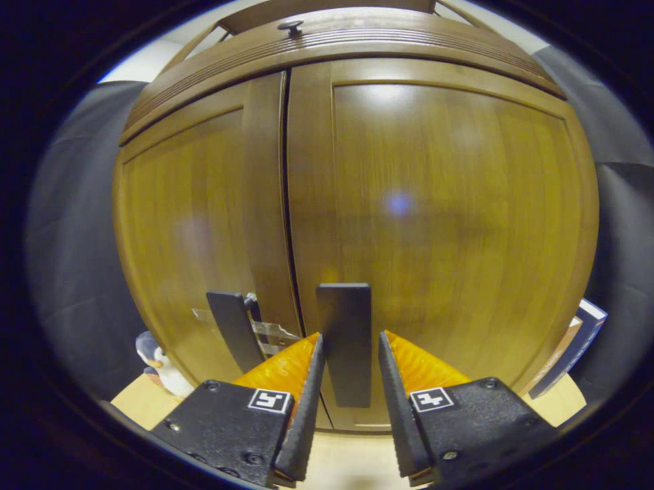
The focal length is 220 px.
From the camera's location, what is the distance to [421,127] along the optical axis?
4.45 inches

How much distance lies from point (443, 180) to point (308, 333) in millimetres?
159

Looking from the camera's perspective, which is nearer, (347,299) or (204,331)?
(347,299)

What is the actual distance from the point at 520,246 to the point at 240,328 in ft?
0.697

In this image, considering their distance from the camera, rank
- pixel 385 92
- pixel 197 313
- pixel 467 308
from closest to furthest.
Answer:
1. pixel 385 92
2. pixel 467 308
3. pixel 197 313

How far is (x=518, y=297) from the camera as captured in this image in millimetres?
126

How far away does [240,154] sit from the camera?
135mm

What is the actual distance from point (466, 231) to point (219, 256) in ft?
0.599

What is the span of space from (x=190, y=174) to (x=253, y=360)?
174mm

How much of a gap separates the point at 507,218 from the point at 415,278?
85mm

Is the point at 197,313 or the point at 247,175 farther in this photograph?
the point at 197,313

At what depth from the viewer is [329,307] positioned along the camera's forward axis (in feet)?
0.402

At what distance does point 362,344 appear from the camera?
0.411 feet

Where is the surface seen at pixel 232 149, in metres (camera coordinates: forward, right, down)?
(0.135, -0.070, -0.078)

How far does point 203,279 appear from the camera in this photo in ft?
0.561

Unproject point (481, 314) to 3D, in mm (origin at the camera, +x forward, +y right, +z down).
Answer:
(135, 123, 64)

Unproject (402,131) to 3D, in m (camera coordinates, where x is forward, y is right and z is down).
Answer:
(0.116, 0.046, -0.082)

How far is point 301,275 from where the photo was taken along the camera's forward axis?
14.7 centimetres

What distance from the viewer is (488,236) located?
0.393 ft

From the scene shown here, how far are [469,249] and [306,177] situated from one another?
12.0 cm

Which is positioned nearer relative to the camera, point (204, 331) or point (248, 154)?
point (248, 154)

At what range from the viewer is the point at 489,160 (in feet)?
0.359

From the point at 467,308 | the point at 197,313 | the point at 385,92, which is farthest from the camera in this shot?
the point at 197,313
